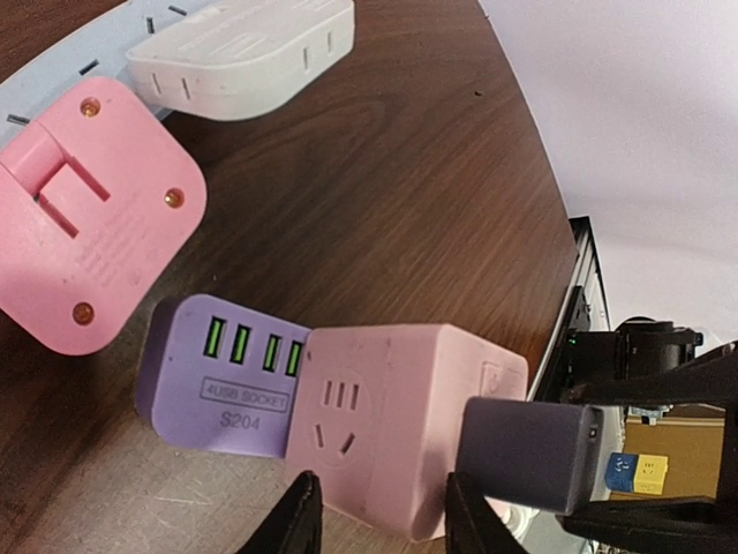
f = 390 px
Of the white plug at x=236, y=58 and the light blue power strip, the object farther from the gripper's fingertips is the light blue power strip.
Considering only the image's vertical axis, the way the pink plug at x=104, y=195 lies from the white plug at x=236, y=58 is down.
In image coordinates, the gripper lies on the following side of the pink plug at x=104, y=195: right.
